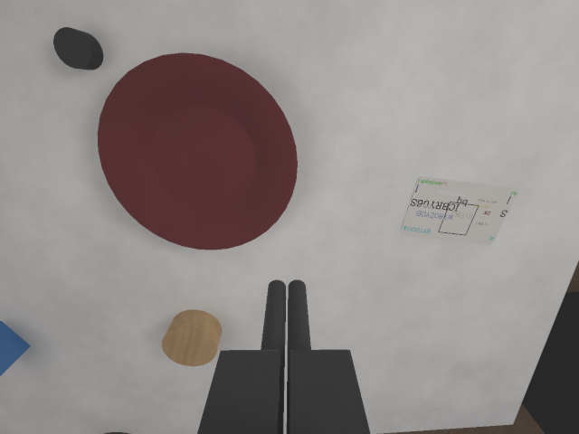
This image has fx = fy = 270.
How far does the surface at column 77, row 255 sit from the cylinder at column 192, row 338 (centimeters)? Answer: 12.9
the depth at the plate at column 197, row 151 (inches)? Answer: 8.1
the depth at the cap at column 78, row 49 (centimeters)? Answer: 17.1
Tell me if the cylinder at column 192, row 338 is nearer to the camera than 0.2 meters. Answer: no
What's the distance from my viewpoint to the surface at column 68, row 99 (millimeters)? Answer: 195
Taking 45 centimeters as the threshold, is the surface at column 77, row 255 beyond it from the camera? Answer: no
